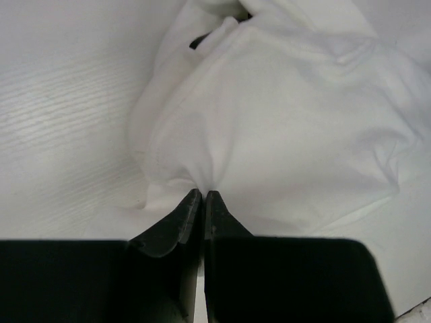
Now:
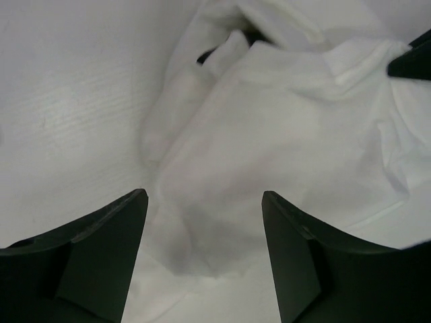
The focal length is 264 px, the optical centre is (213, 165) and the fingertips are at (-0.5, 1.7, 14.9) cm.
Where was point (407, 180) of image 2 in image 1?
[398, 174]
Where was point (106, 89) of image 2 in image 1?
[79, 83]
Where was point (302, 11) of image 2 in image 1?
[296, 3]
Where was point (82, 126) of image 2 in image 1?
[52, 122]
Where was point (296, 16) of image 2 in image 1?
[290, 6]
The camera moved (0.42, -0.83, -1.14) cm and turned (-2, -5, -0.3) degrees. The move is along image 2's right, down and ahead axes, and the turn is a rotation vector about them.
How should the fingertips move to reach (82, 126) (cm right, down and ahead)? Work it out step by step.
In image 1: (52, 122)
Lens distortion: small
With the camera's turn undone = (52, 122) rotated by (2, 5, 0.3) degrees = (81, 114)
Shift in y = 114 - 126 = -12 px
Pixels from centre = 114 - 165 = -51 px
Depth = (focal length * move down - pixels from centre * move ahead) / shift = (264 * (-0.83) - (-51) * (-1.14)) / (-12) = (-219.12 - 58.14) / (-12) = -277.26 / (-12) = 23.1 cm
Right of the camera = (x - centre x) * depth / focal length = (82 - 213) * 23.1 / 264 = -11.5 cm
Down from the camera = (y - centre y) * depth / focal length = (126 - 165) * 23.1 / 264 = -3.4 cm
From the fingertips = (right, down, depth) - fingertips = (-11.5, -3.4, 23.1) - (-0.5, 1.7, 14.9) = (-11.0, -5.1, 8.2) cm
Is that point where the fingertips would close? no
